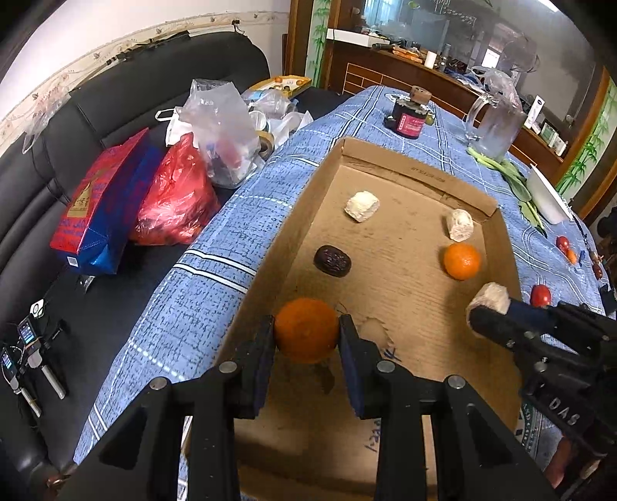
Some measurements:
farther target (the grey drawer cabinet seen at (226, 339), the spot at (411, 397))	grey drawer cabinet not found
the spot at (460, 372) vs the spot at (186, 229) farther	the spot at (186, 229)
